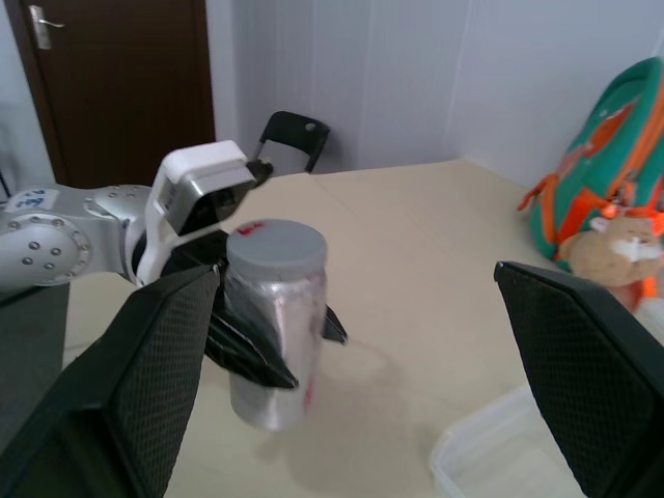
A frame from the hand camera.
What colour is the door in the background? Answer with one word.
Brown

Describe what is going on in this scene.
A robot arm with a black gripper is holding a silvery cylindrical container with a grey top over a pale table. A teal and orange backpack with a plush animal on it is on the right, and a pale plastic container is partly visible nearer the camera. A brown door and a black chair can be seen in the background.

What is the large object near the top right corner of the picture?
It is a backpack.

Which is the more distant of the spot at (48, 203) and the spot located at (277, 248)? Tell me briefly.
The farther one is the spot at (48, 203).

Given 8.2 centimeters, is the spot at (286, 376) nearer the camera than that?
No

